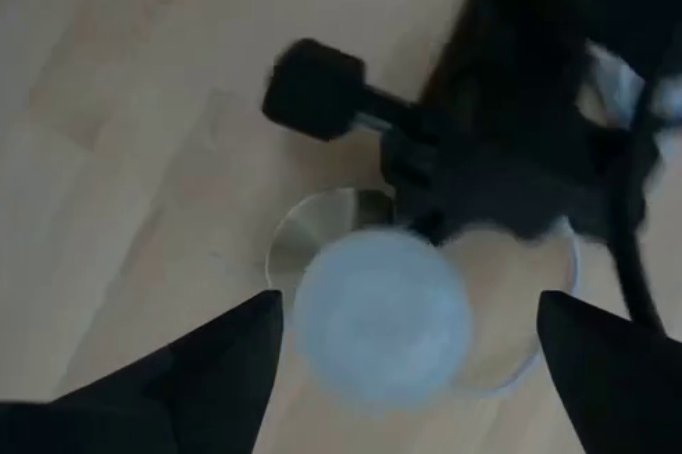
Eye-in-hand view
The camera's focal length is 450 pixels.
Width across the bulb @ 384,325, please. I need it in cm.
6 cm
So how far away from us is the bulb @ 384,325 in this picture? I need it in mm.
144 mm
